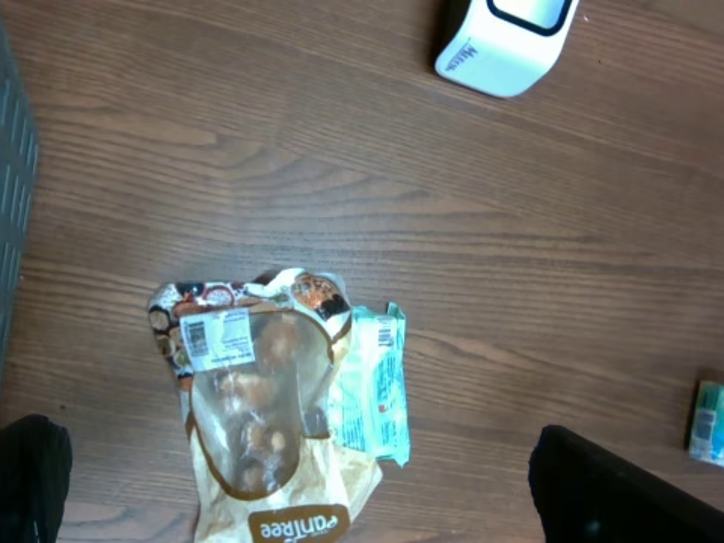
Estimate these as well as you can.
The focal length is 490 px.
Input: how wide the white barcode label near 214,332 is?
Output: 4.7 cm
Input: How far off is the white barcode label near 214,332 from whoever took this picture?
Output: 34.1 cm
